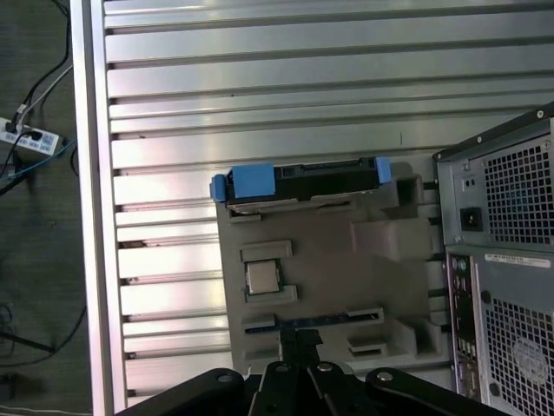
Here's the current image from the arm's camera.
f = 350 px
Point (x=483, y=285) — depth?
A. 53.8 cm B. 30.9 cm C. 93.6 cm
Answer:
B
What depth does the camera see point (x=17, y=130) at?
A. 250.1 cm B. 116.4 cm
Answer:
B
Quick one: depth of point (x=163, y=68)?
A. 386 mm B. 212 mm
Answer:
A
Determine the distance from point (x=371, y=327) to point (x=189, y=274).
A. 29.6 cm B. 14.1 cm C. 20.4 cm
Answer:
C
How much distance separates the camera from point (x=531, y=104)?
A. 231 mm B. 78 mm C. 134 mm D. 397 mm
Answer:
D
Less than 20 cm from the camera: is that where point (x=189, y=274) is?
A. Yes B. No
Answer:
B
